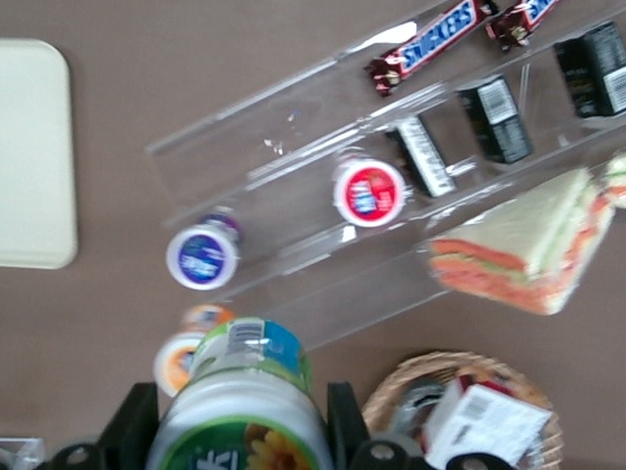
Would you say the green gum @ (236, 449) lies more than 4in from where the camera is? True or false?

True.

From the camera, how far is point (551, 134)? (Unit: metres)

I'd say 0.563m.

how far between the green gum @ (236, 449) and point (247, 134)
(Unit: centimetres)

~46.8cm

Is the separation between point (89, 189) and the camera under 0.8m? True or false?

True.

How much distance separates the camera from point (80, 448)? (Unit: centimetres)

Maybe 10.4cm.

